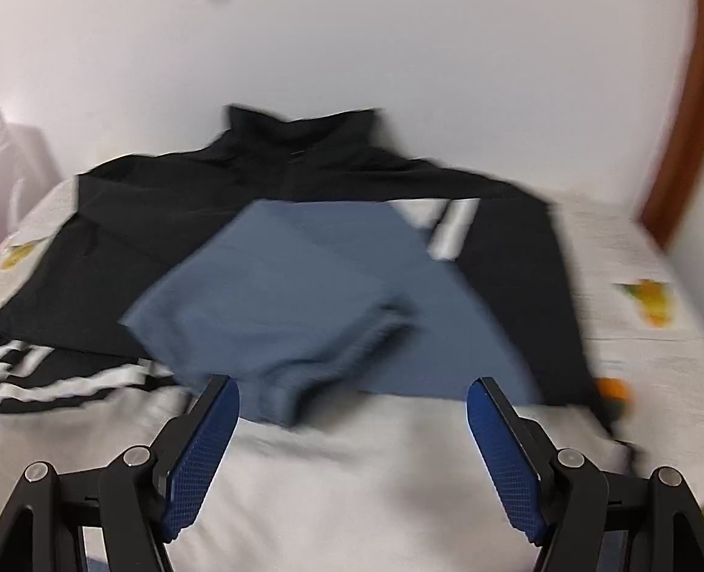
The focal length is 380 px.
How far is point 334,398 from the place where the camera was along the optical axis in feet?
0.742

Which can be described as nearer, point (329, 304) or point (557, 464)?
point (557, 464)

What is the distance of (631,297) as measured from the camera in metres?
0.308

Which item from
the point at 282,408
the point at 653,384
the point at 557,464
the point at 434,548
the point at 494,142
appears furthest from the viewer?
the point at 494,142

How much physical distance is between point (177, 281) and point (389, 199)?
0.230 metres

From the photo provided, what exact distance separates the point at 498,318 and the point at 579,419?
0.093 metres

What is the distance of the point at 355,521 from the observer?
0.550 ft

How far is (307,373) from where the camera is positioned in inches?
8.29

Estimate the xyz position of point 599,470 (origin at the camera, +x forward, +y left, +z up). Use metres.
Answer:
(0.063, -0.054, -0.041)

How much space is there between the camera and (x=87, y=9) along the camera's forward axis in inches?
13.06

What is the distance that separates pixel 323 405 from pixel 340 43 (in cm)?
38.1

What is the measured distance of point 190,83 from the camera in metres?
0.414

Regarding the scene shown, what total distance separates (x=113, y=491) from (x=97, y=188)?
42.9 centimetres

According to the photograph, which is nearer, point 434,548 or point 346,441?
point 434,548

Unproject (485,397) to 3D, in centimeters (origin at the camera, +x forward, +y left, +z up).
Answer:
(9.7, -3.7, -3.0)

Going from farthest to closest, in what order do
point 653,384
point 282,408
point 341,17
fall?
point 341,17 > point 653,384 > point 282,408

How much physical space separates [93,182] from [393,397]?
1.378ft

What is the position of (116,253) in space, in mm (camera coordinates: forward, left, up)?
(318, 230, 32)

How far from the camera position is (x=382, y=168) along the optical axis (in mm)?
423

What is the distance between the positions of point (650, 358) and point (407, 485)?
24.8cm

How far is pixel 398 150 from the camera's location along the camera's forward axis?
44.9cm

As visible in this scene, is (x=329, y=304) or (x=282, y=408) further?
(x=329, y=304)

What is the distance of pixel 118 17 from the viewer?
0.346 meters
